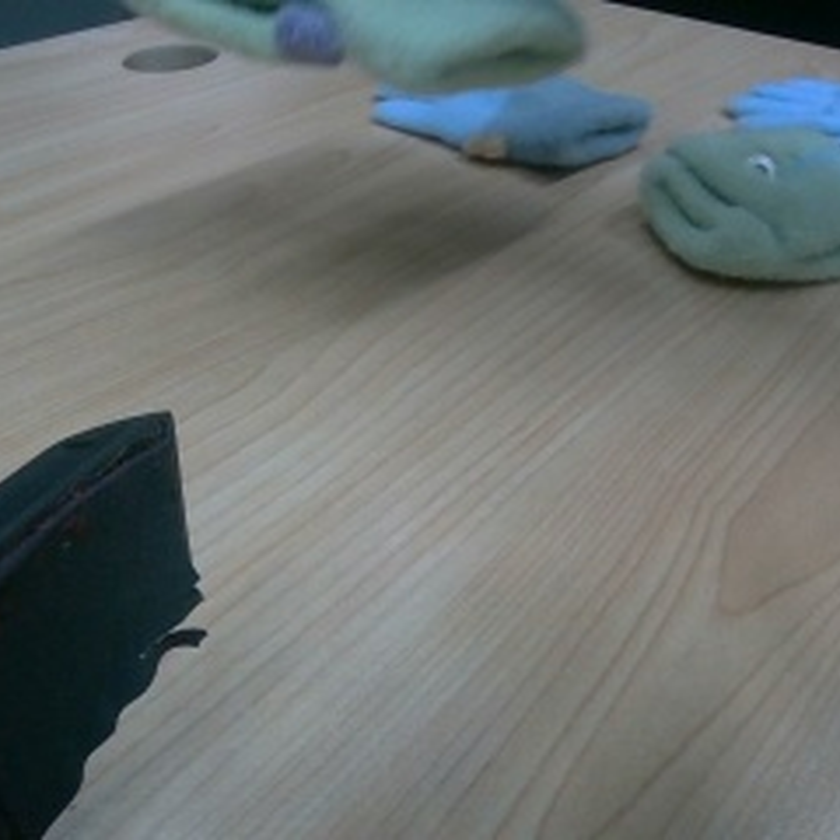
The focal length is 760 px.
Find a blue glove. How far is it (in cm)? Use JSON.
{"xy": [551, 124], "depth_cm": 29.0}
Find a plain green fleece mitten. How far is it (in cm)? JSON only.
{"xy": [796, 204], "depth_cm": 22.7}
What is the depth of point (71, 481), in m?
0.070
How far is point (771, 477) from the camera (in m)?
0.173
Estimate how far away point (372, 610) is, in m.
0.146
